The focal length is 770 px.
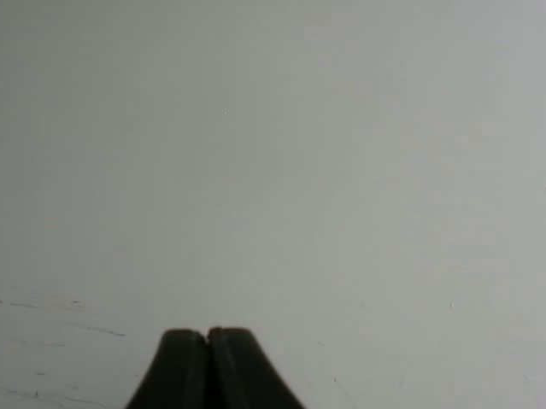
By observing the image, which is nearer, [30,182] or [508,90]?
[508,90]

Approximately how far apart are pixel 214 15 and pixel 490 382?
444mm

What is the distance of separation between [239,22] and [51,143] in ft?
0.950

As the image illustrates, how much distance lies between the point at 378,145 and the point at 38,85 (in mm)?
438

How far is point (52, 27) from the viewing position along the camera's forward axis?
907mm

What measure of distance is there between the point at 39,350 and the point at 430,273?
0.522m

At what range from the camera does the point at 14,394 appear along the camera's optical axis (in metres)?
1.012

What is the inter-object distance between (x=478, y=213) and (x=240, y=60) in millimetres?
279

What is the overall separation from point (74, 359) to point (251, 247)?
0.306m

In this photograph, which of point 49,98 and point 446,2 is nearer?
point 446,2

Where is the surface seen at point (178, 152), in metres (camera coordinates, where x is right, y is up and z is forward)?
(-0.103, 0.057, 0.835)

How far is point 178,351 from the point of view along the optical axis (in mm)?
106

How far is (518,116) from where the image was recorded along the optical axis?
0.679 metres

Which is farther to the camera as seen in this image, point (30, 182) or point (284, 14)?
point (30, 182)

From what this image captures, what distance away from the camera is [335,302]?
76.2 centimetres

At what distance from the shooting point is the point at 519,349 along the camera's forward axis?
693mm

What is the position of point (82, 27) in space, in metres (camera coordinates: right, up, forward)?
(-0.223, 0.208, 0.887)

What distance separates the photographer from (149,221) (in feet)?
2.826

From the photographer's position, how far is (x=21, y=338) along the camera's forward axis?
0.985 metres

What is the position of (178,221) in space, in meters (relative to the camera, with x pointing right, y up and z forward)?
(-0.103, -0.019, 0.843)

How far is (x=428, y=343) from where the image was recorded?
0.725 metres
